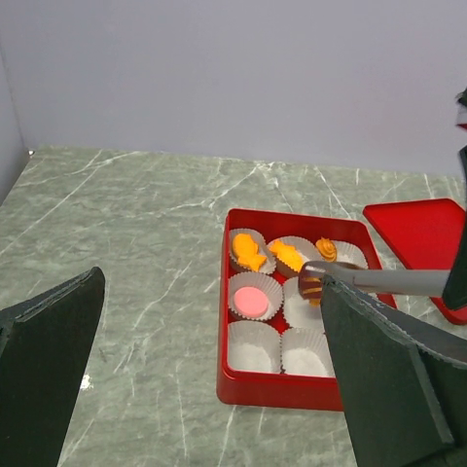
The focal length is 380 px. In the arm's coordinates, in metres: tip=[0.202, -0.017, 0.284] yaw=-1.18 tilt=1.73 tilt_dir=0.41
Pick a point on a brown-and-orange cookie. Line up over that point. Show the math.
Brown-and-orange cookie: at (309, 285)
Going straight down, the gripper lands: below the picture
Gap right in the picture: about 0.131 m
Gap up in the picture: about 0.202 m
Picture right, in the arm's axes = (cos(yaw), sin(yaw)) = (cos(-1.18), sin(-1.18)) = (0.381, -0.925)
Picture up, in the arm's axes = (-sin(yaw), cos(yaw)) = (0.925, 0.381)
Move = gap right * picture right + gap up * picture up = 0.131 * (0.381, -0.925) + 0.202 * (0.925, 0.381) = (0.237, -0.044) m
New position = tip + move = (0.202, -0.017) + (0.237, -0.044) = (0.439, -0.061) m
Distance to move = sqrt(0.237^2 + (-0.044)^2) = 0.241 m
Lined up to begin with (within 0.02 m)? 0.241 >= 0.02, so no
